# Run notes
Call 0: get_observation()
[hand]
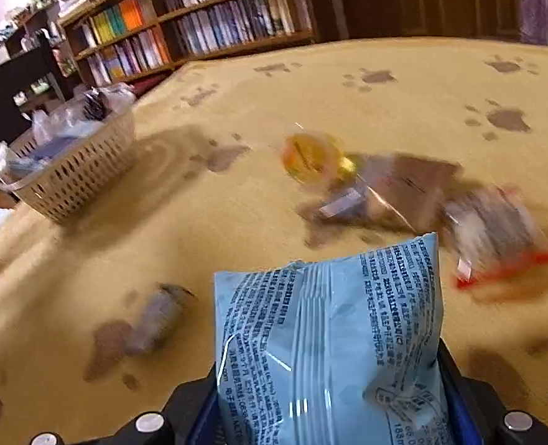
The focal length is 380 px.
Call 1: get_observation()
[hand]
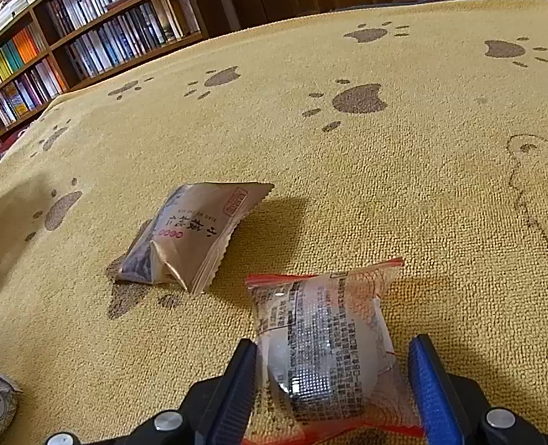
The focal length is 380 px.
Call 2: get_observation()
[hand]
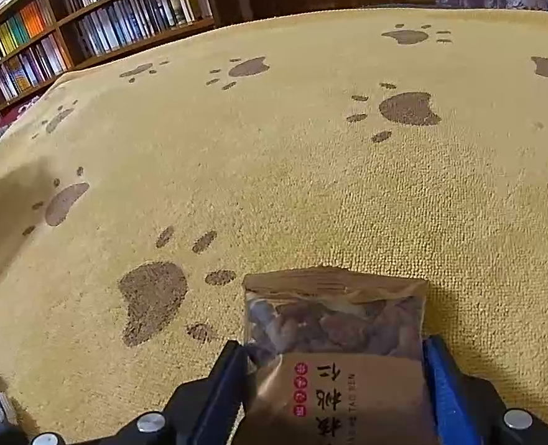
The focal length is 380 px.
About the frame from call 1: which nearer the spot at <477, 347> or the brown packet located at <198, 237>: the spot at <477, 347>
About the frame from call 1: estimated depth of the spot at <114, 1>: 1372 mm
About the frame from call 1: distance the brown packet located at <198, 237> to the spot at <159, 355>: 54 mm
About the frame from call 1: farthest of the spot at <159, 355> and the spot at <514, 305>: the spot at <159, 355>
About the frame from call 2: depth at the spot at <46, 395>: 143 mm
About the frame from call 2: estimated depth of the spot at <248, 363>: 112 mm
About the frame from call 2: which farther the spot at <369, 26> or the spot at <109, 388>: the spot at <369, 26>
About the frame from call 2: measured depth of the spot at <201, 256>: 175 mm
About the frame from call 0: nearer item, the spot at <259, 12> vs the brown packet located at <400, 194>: the brown packet located at <400, 194>
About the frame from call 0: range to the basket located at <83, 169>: 327 mm
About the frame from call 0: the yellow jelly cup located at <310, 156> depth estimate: 251 mm
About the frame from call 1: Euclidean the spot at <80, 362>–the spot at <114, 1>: 1709 mm
